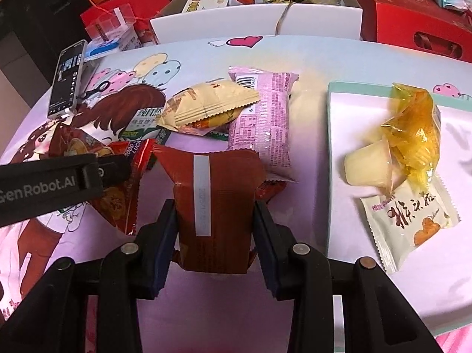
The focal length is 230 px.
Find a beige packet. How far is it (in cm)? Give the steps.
Position in the image: (208, 104)
Edge pixels: (199, 83), (210, 117)
Span in the image = sqrt((210 - 199)^2 + (117 - 83)^2) = 36 px
Physical span: about 2.6 cm
Depth = focal length * physical span / span in the image = 230 * 2.6 / 36 = 16.6 cm
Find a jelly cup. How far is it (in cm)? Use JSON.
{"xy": [367, 169], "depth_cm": 14.3}
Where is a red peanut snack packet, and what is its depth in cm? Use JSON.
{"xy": [119, 180], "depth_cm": 13.8}
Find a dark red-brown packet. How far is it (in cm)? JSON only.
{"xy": [216, 199], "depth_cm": 10.3}
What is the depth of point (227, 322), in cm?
12.7
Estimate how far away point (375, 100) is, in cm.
19.5
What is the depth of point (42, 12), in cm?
43.8
